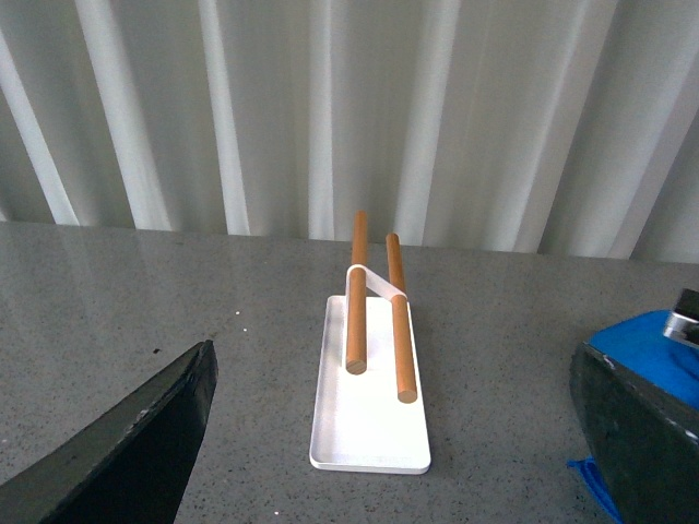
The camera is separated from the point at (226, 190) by 69.1 centimetres.
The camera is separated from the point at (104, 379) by 45.6 centimetres.
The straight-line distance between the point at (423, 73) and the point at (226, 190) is 34.2 centimetres.
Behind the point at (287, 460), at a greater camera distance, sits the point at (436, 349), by 13.4 centimetres.
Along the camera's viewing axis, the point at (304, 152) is 67.6 centimetres out.
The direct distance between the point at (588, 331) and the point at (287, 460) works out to 41.1 centimetres.
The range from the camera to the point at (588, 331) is 55.7 centimetres.
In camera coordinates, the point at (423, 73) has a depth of 58.9 centimetres.
